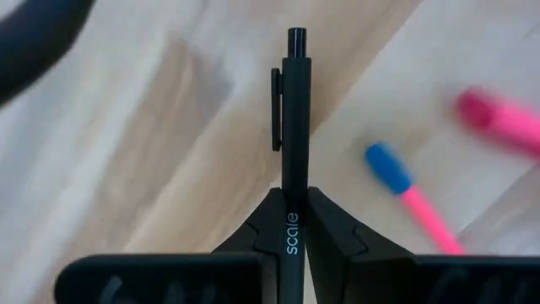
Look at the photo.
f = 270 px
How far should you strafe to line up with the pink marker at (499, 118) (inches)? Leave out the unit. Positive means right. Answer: 3.4
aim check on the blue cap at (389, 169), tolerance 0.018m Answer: No.
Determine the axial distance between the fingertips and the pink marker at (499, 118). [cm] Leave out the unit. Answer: 1.8
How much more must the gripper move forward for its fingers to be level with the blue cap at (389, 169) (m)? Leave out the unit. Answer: 0.021
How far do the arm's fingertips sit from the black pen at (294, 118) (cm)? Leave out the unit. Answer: 3.5
